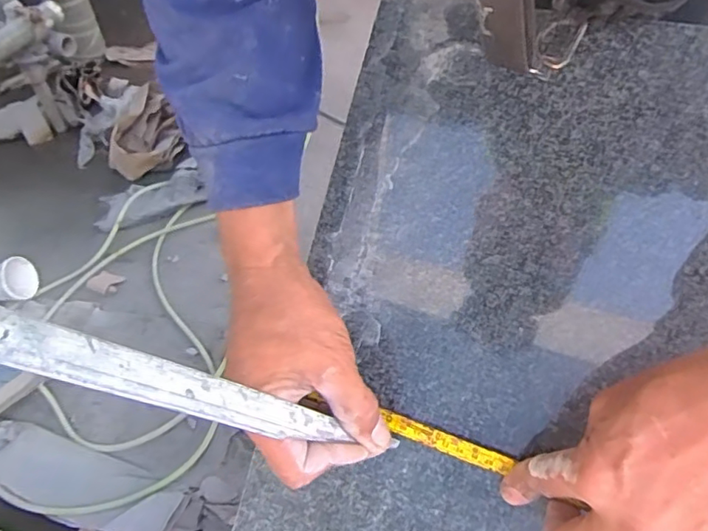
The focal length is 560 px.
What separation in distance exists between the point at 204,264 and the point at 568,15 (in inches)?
35.00

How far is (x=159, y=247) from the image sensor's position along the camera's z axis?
1.125 metres

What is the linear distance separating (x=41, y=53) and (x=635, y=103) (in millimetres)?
1311

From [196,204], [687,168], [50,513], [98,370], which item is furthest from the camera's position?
[196,204]

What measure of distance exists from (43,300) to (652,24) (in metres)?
1.049

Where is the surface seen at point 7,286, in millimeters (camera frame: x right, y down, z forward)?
(-628, 37, 1017)

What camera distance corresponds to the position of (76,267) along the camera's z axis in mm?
1086

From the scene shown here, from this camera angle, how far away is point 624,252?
35.4cm

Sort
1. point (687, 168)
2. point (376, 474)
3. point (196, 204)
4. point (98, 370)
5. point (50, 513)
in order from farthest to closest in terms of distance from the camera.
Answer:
point (196, 204), point (50, 513), point (376, 474), point (687, 168), point (98, 370)

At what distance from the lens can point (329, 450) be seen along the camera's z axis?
0.325 m

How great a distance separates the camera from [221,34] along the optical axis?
0.301m

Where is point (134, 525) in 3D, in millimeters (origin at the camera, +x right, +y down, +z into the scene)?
(-282, 335, 723)

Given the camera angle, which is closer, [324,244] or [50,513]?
[324,244]

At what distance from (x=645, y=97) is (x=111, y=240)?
1014 millimetres

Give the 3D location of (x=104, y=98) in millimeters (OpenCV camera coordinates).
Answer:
(-572, -382, 1287)

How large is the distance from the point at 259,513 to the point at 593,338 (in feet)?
0.858

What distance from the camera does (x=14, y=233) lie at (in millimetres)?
1165

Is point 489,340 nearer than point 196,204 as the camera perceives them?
Yes

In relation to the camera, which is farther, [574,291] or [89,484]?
[89,484]

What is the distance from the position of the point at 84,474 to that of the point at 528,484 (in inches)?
26.63

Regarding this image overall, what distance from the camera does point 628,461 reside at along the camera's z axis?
262 mm

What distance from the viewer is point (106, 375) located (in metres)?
0.245

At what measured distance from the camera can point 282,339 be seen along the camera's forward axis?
32.1 centimetres
